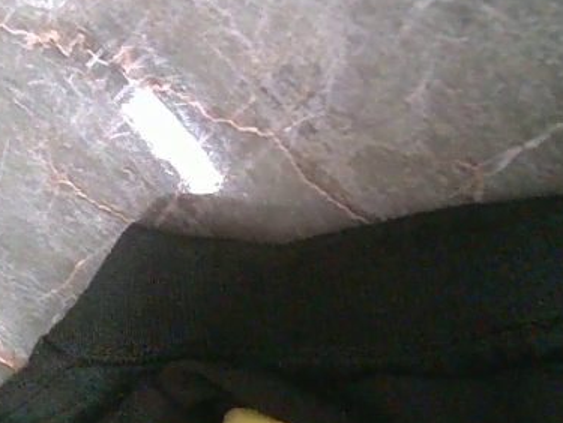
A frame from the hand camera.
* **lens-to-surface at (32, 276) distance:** 10 cm
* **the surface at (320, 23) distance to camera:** 8 cm
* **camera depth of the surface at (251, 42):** 8 cm
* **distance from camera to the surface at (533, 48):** 7 cm
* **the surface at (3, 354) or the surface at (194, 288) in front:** The surface at (194, 288)
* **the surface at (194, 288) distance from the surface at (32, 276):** 4 cm
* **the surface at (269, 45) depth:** 8 cm
